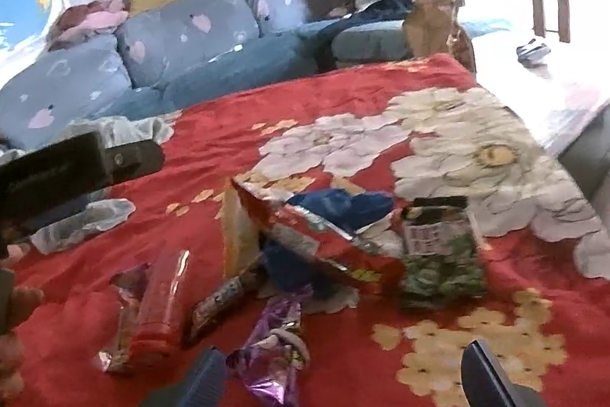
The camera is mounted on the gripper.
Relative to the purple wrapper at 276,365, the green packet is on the right in the image.
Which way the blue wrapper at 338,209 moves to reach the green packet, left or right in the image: right.
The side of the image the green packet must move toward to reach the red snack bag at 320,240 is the left.
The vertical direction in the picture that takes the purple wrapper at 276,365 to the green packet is up.
